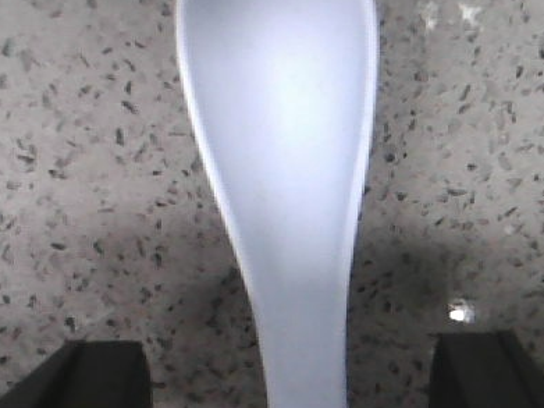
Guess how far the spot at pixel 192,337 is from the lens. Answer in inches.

5.6

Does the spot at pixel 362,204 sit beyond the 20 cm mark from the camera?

no

